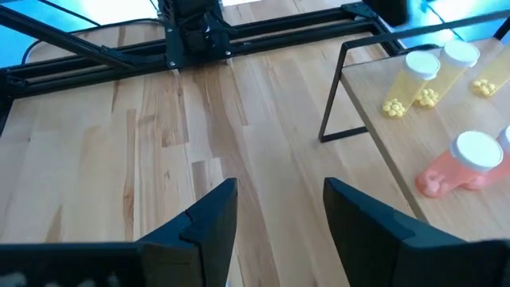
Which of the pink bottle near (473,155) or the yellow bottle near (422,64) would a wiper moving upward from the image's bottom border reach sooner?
the pink bottle

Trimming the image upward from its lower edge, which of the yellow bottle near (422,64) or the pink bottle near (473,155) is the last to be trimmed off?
the yellow bottle

